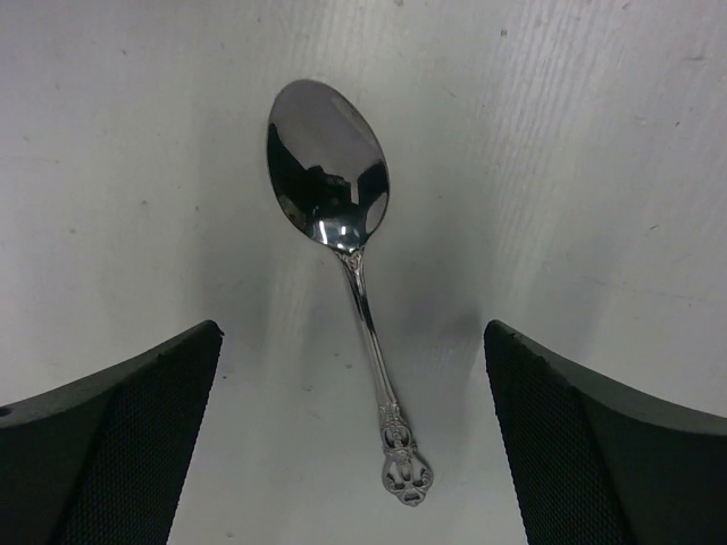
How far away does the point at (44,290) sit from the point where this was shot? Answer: That's 156 mm.
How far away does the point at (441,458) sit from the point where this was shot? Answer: That's 179 mm.
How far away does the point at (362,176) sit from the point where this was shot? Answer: That's 131 mm.
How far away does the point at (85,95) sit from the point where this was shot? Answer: That's 134 mm.
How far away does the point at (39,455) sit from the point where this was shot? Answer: That's 67 mm.
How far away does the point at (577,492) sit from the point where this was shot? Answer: That's 83 mm.
